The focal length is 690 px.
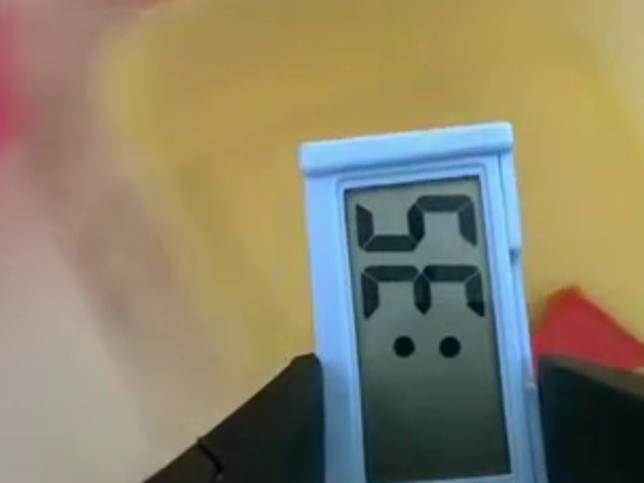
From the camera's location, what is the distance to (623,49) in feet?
0.834

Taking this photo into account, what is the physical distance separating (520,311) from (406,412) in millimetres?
24

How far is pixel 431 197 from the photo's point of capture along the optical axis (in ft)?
0.358

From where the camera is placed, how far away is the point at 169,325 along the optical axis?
0.202m

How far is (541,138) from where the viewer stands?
9.40 inches

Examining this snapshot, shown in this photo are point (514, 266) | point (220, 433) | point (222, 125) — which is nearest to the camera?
point (220, 433)

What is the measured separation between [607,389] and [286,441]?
3.9 cm

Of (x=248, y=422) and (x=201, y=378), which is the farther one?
(x=201, y=378)

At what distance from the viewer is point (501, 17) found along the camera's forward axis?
0.252m

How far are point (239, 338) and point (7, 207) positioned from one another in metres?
0.078

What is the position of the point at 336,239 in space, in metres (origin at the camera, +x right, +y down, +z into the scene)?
(0.003, 0.000, 0.110)

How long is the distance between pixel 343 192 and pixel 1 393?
0.426ft

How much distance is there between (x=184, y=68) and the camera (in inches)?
9.03

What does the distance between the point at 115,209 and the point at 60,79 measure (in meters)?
0.047

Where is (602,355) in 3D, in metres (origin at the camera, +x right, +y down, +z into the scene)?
(0.084, 0.034, 0.198)

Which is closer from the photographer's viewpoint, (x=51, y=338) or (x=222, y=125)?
(x=51, y=338)

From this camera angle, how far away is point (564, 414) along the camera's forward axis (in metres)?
0.088

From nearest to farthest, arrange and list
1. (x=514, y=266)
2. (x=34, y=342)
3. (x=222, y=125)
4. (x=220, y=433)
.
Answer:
1. (x=220, y=433)
2. (x=514, y=266)
3. (x=34, y=342)
4. (x=222, y=125)

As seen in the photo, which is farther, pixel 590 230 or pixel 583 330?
pixel 590 230

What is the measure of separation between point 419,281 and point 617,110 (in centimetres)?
17.6

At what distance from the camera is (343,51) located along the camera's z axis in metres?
0.238

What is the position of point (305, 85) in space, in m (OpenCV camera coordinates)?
(-0.005, -0.052, 0.232)

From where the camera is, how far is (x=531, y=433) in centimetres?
10.1
